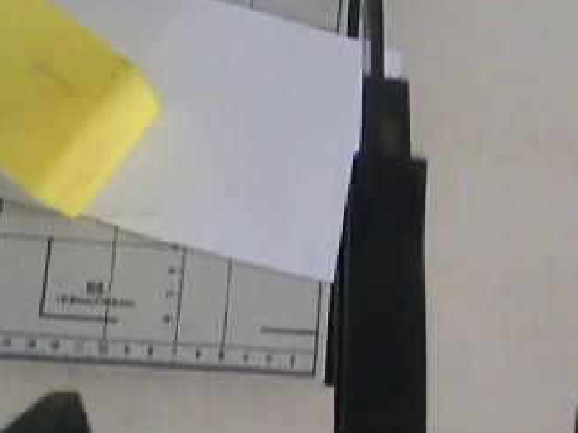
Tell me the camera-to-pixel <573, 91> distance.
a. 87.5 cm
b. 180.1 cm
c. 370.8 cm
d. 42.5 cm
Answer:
d.
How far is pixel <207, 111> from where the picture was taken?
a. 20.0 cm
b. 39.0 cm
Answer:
b.
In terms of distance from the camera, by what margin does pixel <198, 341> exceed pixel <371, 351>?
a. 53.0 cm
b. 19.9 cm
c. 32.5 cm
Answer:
b.
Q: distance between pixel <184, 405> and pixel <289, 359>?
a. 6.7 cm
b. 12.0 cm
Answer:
a.
